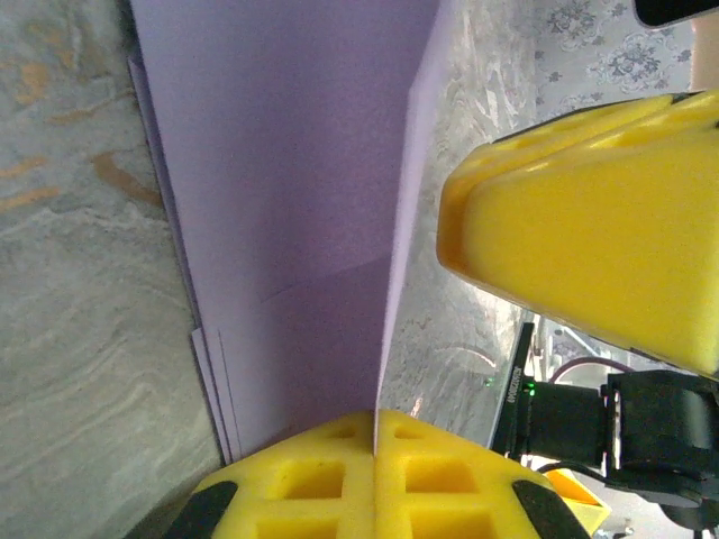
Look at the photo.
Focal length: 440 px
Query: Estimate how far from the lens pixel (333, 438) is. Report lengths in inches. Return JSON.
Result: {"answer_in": 3.0}
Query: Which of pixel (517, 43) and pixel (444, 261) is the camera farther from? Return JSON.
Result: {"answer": "pixel (517, 43)"}
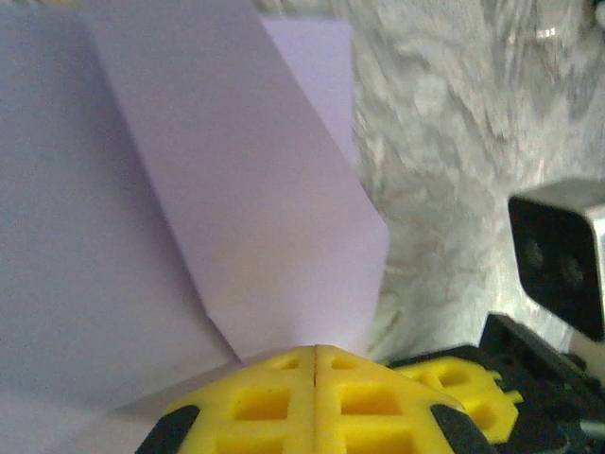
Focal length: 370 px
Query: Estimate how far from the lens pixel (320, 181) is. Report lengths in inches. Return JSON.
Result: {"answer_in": 4.1}
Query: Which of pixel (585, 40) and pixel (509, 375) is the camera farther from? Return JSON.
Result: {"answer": "pixel (585, 40)"}
